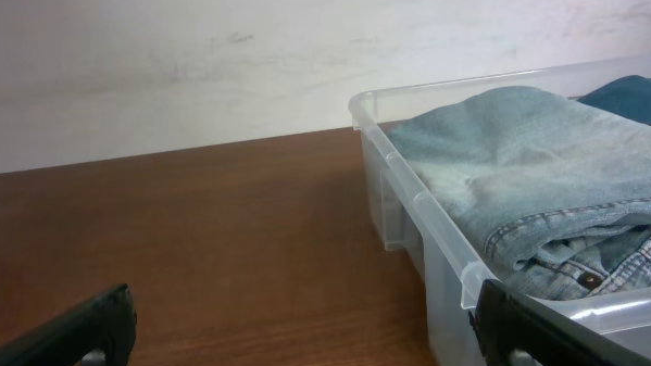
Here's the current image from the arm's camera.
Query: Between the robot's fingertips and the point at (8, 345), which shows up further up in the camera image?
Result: The robot's fingertips.
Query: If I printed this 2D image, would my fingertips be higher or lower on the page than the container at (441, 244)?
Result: Lower.
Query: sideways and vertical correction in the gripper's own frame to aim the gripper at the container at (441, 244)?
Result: Right: 0.062 m and down: 0.028 m.
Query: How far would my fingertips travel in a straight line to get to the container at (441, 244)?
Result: 0.092 m.
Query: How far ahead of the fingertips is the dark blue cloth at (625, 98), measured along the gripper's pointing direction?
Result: 0.270 m.
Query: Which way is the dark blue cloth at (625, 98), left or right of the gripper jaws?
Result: Right.
